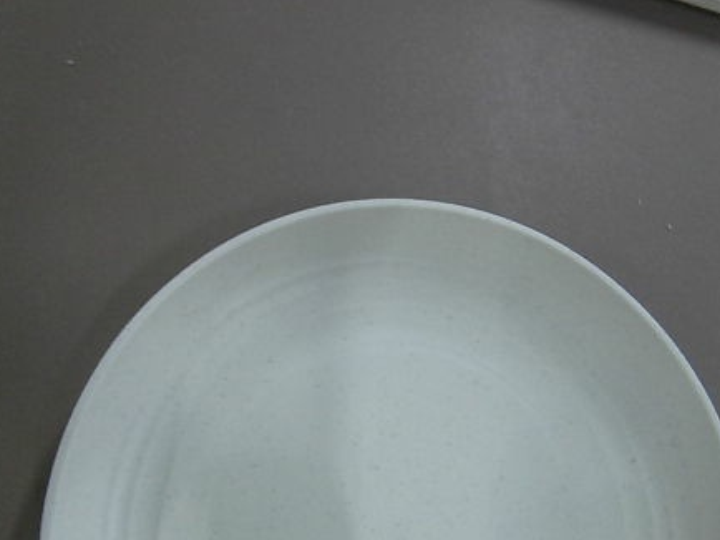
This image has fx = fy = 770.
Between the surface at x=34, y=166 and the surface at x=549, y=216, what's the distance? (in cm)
About 17.9 cm

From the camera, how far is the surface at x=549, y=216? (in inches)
About 11.2 in

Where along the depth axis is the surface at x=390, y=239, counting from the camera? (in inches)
About 9.6 in

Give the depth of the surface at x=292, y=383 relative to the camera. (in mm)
About 239 mm

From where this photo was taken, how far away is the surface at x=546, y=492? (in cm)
About 24.1 cm

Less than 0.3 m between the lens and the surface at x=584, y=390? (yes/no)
Yes

